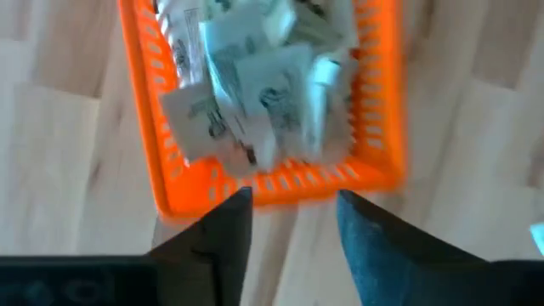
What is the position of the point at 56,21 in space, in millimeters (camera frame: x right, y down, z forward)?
(-116, -72, 145)

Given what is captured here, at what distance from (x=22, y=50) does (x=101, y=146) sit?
62mm

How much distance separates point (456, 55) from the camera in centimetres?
18.1

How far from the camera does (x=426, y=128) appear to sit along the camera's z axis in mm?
185

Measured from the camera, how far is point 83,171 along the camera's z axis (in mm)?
157

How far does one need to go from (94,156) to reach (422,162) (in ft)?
0.68

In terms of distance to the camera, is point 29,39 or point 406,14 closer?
point 29,39

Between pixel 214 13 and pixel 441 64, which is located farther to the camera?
pixel 441 64

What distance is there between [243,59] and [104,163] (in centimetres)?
10.4

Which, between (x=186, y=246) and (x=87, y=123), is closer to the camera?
(x=186, y=246)

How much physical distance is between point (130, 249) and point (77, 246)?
0.03 meters

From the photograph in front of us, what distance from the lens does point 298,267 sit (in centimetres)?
18.4

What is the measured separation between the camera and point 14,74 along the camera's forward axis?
0.15 metres

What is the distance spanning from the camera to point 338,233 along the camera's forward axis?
18.5 cm

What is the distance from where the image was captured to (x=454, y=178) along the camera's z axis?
0.633 feet

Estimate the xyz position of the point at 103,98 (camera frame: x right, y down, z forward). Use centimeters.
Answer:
(-9.6, -3.3, 15.3)

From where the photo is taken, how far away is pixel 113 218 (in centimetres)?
16.3

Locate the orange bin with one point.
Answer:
[280,184]
